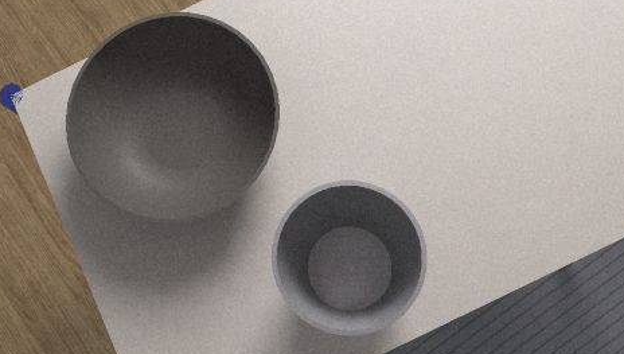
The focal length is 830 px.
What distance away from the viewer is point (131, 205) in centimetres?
54.8

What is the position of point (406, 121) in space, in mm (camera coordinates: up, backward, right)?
(38, -582, 66)

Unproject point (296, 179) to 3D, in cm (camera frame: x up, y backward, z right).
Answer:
(-0.2, -57.8, -1.1)

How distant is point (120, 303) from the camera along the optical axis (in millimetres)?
568

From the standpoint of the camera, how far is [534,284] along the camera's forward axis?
3.791 ft

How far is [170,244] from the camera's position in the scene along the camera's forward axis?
0.57 metres

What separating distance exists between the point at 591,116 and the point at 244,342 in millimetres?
280

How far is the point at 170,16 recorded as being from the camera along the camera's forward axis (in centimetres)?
55.9

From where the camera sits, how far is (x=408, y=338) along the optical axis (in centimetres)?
55.5

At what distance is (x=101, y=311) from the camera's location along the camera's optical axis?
1.863ft

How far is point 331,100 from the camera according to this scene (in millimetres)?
587
